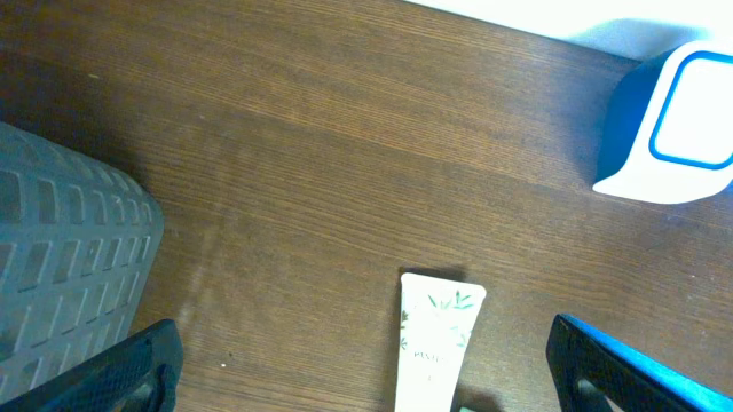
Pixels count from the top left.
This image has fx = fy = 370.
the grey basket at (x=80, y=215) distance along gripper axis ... 12 cm.
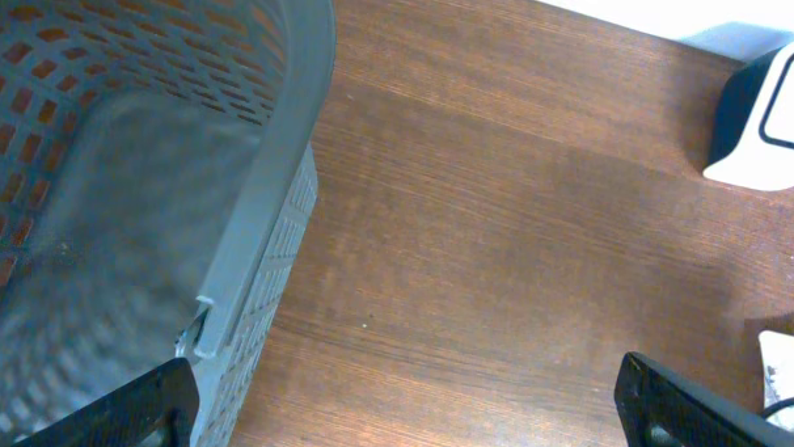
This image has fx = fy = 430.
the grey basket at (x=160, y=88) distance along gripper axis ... 35 cm.
